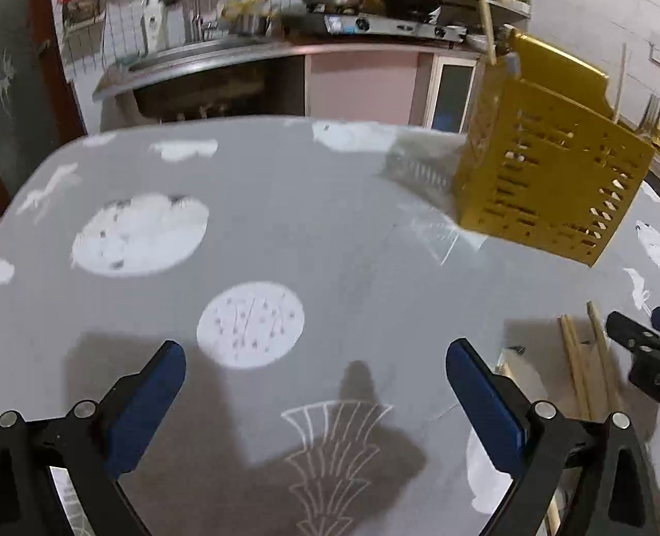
(1) Is the surface at <443, 382> nearer the camera than the surface at <265, 87>, or is it the reverse? Use a full sentence.
Solution: For the surface at <443, 382> versus the surface at <265, 87>, closer to the camera is the surface at <443, 382>.
(2) In three-dimensional space, how far apart are the surface at <539, 59> and the surface at <557, 276>? Use a full sentence.
Solution: The vector from the surface at <539, 59> to the surface at <557, 276> has a length of 7.2 in.
(3) Depth estimate for the surface at <46, 266>, please. Use a full sentence.
Solution: The distance from the camera to the surface at <46, 266> is 7.0 in.
(4) depth from camera for the surface at <370, 78>
Use a full sentence.
Solution: The range from the camera to the surface at <370, 78> is 40.0 in.
(5) Let me know whether the surface at <557, 276> is farther from the camera than 21 in.
Solution: no
(6) Roughly how far is the surface at <46, 266> from the surface at <219, 309> in the actual scene? Use a full sentence.
Solution: The estimated distance from the surface at <219, 309> to the surface at <46, 266> is 6.4 in.
